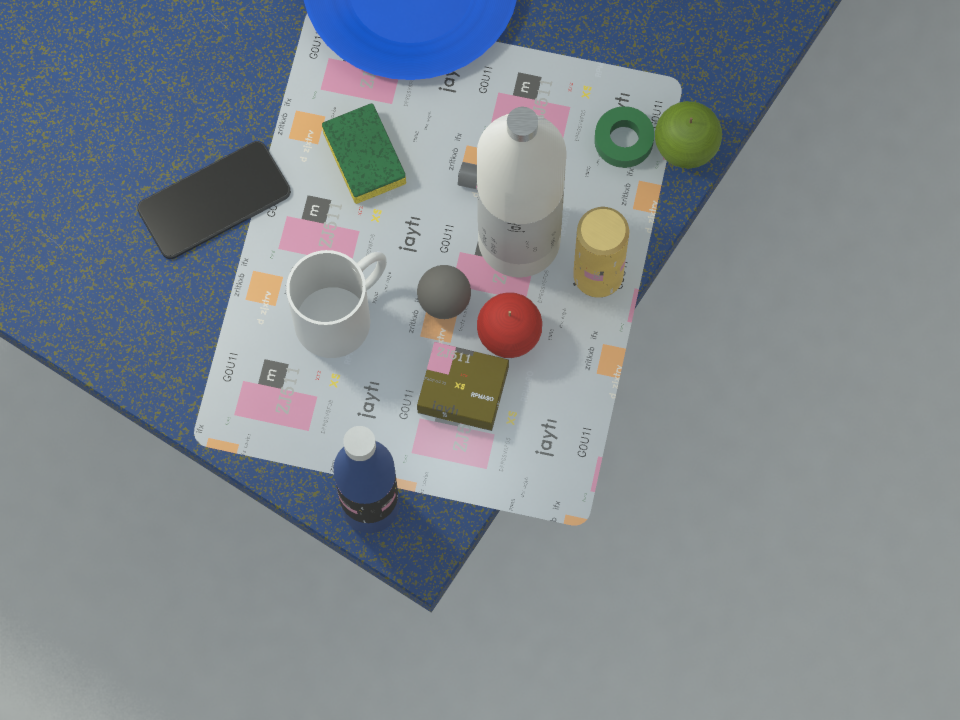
Where along the depth axis is the ball @ column 444, row 292, counting from the camera?
Options: 8.7 ft | 15.2 ft
8.7 ft
What's the z-distance of pixel column 533, row 338 from the camera?
Options: 8.7 ft | 17.2 ft | 12.2 ft | 24.2 ft
8.7 ft
Range to the can @ column 600, row 251?
Options: 15.7 ft | 8.5 ft
8.5 ft
What's the distance to the bottle @ column 366, row 482 from the camera position?
Options: 8.2 ft | 17.5 ft
8.2 ft
Between pixel column 526, row 244 and pixel column 789, row 273, which is nearer the lens?
Options: pixel column 526, row 244 | pixel column 789, row 273
pixel column 526, row 244
Can you tell me which is farther away, pixel column 56, row 382 or pixel column 485, row 32?
Options: pixel column 485, row 32 | pixel column 56, row 382
pixel column 56, row 382
Where along the depth axis is pixel column 380, row 73, counting from the camera?
Options: 80.9 ft | 18.9 ft | 39.1 ft | 9.1 ft
9.1 ft
From the camera, how far is pixel column 114, row 405?
Options: 8.8 ft | 4.8 ft | 2.6 ft | 16.3 ft
8.8 ft
